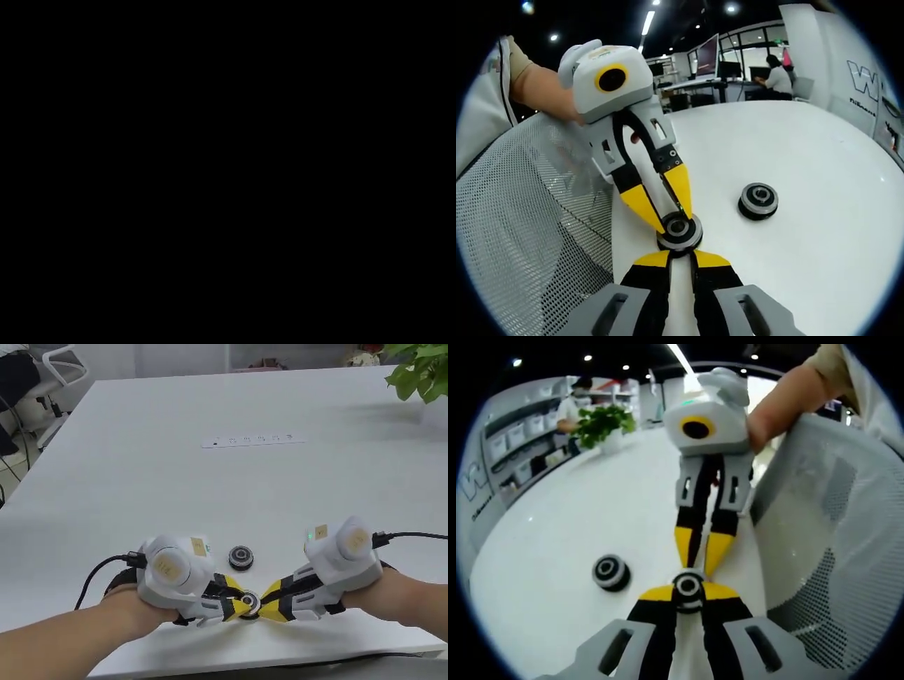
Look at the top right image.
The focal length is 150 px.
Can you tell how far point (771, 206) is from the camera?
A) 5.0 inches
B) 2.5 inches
A)
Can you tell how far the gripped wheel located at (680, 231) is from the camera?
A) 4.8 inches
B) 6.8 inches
A)
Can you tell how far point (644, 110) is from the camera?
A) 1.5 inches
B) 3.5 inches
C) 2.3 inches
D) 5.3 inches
D)
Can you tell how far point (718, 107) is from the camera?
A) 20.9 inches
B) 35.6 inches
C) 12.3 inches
A)
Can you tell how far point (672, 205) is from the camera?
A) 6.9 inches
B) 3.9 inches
A)
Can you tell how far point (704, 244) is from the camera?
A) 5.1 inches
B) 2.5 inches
A)
